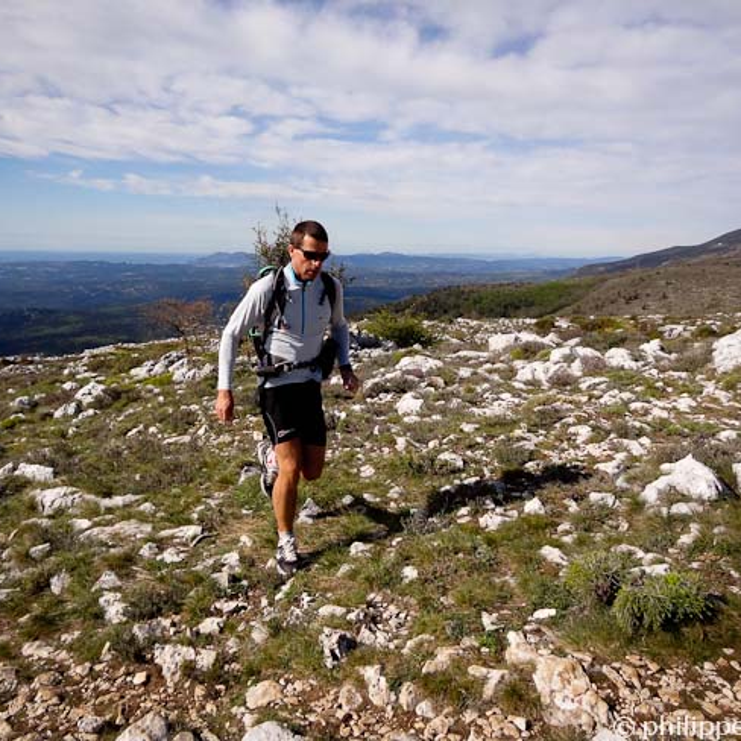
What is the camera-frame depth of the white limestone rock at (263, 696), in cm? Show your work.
Opposite edges: (245, 701), (281, 686)
Actual span across the view ≈ 28.3 cm
Span in pixels = √((281 - 245)² + (701 - 686)²) = 39 px
Focal length ≈ 500 px
Depth = focal length · actual span / span in pixels = 500 · 28.3 / 39 = 362.8 cm
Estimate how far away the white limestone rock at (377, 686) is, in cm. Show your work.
Opposite edges: (368, 665), (386, 707)
Actual span across the view ≈ 33.1 cm
Span in pixels = √((386 - 368)² + (707 - 665)²) = 46 px
Depth = focal length · actual span / span in pixels = 500 · 33.1 / 46 = 359.8 cm
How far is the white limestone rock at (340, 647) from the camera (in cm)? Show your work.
Opposite edges: (330, 628), (330, 668)
Actual span across the view ≈ 31.7 cm
Span in pixels = 668 - 628 = 40 px
Depth = focal length · actual span / span in pixels = 500 · 31.7 / 40 = 396.2 cm
